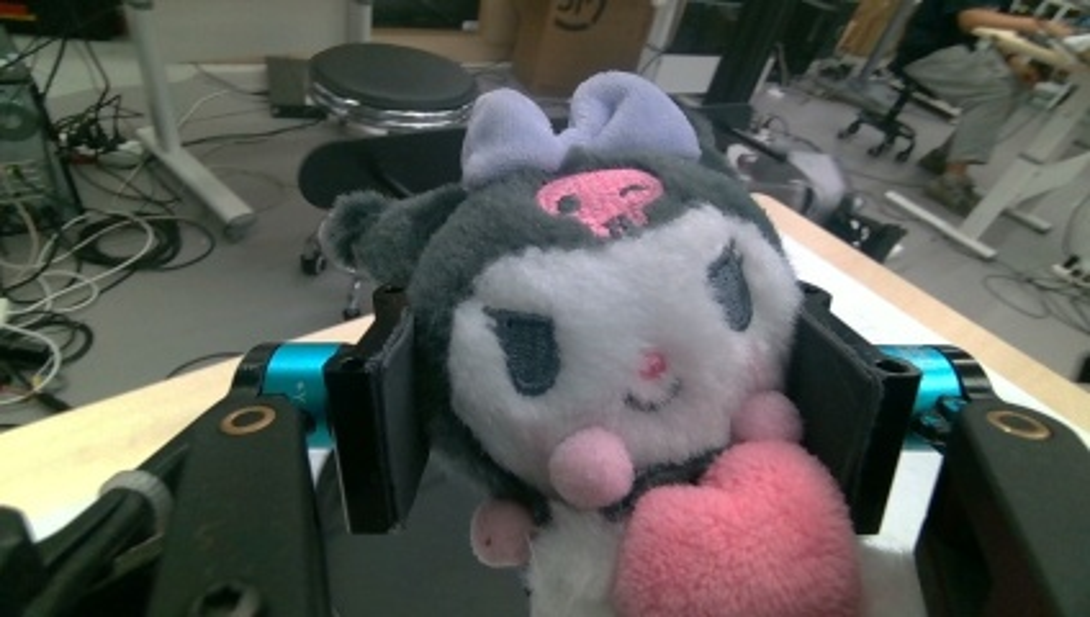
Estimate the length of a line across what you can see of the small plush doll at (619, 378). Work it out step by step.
True span ≈ 6.5 cm
Endpoints: (451, 461), (797, 291)
Span in pixels = sqrt((797 - 451)^2 + (461 - 291)^2) = 386 px
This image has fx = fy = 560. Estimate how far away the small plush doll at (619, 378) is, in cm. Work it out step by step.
Depth = focal length * true span / span in pixels = 560 * 6.5 / 386 = 9.4 cm
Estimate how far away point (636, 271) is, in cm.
8.6
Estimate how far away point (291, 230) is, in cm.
138.8
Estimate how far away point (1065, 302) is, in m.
2.285
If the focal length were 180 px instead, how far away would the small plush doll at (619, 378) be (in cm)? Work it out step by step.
Depth = focal length * true span / span in pixels = 180 * 6.5 / 386 = 3.0 cm
